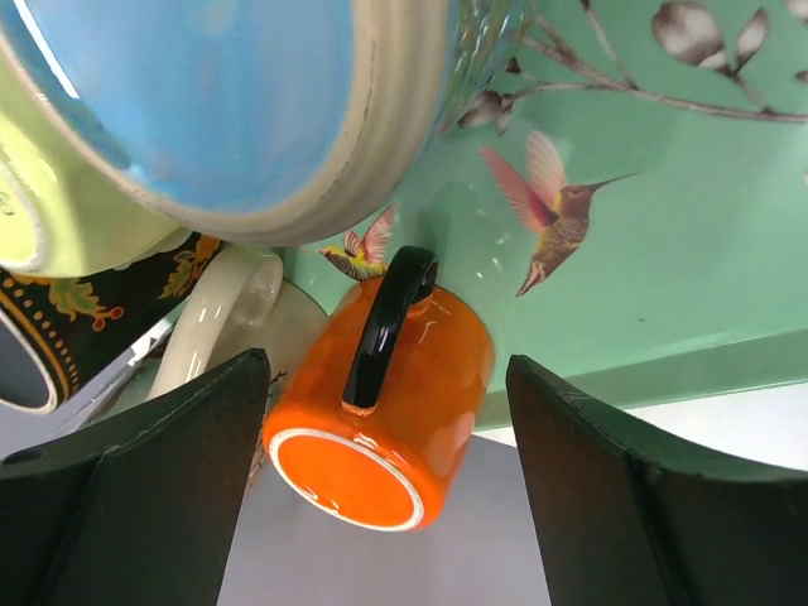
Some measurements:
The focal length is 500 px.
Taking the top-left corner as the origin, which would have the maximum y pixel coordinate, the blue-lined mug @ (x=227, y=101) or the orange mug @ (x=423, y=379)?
The orange mug.
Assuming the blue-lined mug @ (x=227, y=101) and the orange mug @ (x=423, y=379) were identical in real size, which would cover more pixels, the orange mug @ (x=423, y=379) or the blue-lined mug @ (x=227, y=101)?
The blue-lined mug.
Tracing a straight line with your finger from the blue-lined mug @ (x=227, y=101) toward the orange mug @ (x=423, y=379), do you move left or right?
Right.
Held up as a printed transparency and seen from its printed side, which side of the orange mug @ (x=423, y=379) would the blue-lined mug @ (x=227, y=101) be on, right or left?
Left.
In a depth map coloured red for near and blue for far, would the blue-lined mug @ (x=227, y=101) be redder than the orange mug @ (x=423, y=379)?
Yes.
